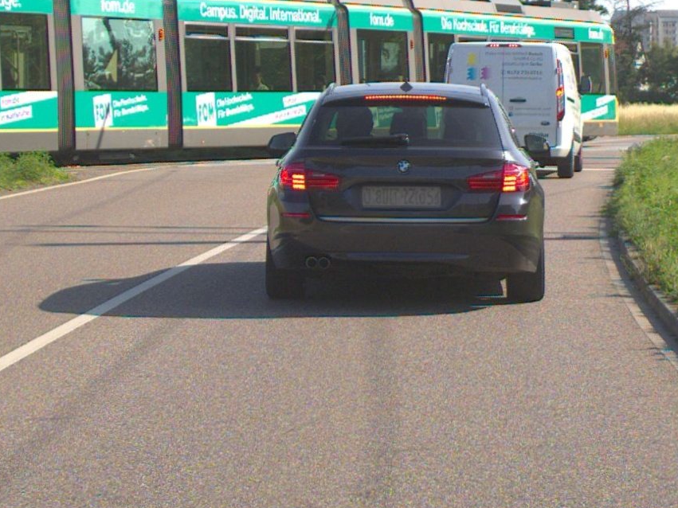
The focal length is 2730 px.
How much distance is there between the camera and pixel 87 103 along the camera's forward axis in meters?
44.9

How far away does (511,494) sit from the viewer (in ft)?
33.1

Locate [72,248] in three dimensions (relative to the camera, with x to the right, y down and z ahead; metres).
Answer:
(-2.26, -0.05, 23.20)

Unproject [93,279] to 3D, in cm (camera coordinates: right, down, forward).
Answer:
(-178, 19, 1983)

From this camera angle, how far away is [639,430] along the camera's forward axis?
39.0ft

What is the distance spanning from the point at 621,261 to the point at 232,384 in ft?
30.3

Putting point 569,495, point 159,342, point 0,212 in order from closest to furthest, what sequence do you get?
point 569,495 < point 159,342 < point 0,212

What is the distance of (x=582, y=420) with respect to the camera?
12.2 m

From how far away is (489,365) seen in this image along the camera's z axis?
14.4 m

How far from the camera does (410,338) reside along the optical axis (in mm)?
15757

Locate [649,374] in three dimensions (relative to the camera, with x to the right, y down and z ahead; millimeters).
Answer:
(1596, 617, 14034)

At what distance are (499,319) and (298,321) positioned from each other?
1.27 meters

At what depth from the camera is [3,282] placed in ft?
64.6

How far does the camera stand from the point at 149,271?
20.7 meters

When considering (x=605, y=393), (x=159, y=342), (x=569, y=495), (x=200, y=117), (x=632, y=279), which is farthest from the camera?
(x=200, y=117)

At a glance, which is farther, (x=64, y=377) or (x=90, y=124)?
(x=90, y=124)

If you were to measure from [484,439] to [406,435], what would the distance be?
40 cm

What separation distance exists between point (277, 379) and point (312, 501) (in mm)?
3878

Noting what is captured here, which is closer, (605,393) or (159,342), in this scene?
(605,393)

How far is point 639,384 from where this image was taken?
1353cm

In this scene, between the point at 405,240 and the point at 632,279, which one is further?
the point at 632,279

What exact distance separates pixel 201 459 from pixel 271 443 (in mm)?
527

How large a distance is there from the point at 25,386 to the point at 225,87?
35.8 meters
